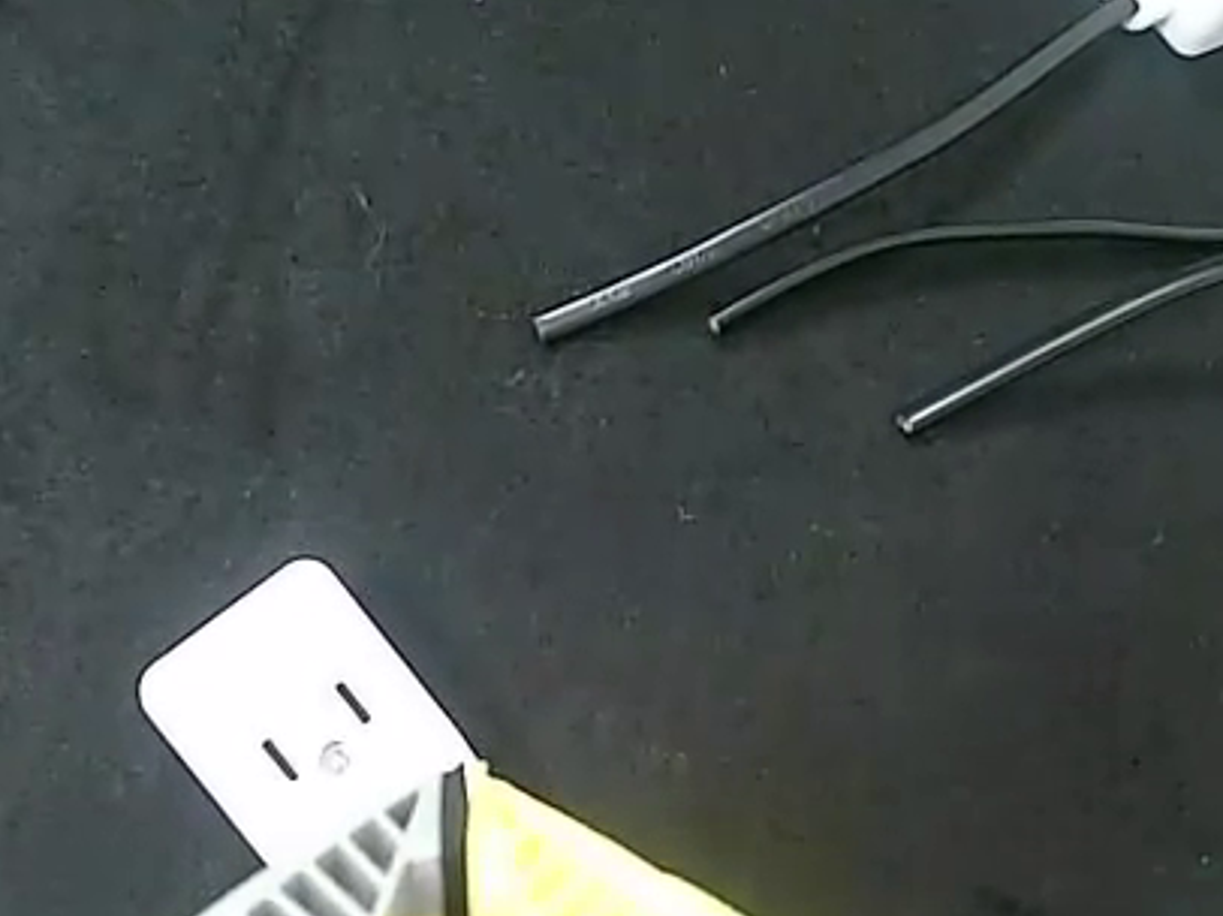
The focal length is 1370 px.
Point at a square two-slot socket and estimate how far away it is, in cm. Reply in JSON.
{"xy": [278, 685], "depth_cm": 19.3}
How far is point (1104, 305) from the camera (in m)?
0.233
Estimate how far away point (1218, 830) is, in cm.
20.7
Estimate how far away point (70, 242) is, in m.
0.212
